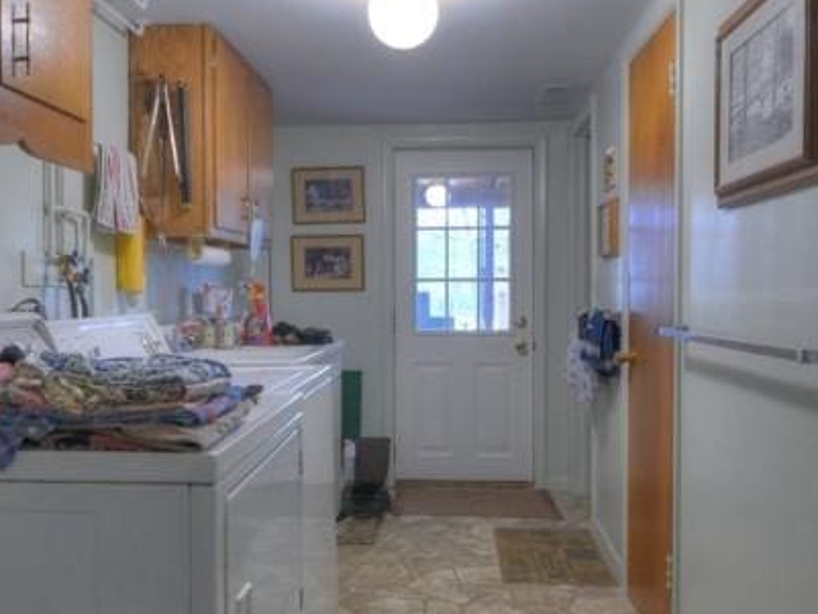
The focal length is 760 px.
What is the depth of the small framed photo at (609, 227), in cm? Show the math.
Opposite edges: (609, 197), (608, 260)
Real span: about 28.8 cm
Span in pixels = sqrt((609 - 608)^2 + (260 - 197)^2) = 63 px
Depth = focal length * real span / span in pixels = 760 * 28.8 / 63 = 347.4 cm
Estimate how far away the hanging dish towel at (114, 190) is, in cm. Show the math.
Opposite edges: (115, 146), (115, 235)
Real span: about 29.1 cm
Span in pixels = 235 - 146 = 89 px
Depth = focal length * real span / span in pixels = 760 * 29.1 / 89 = 248.5 cm
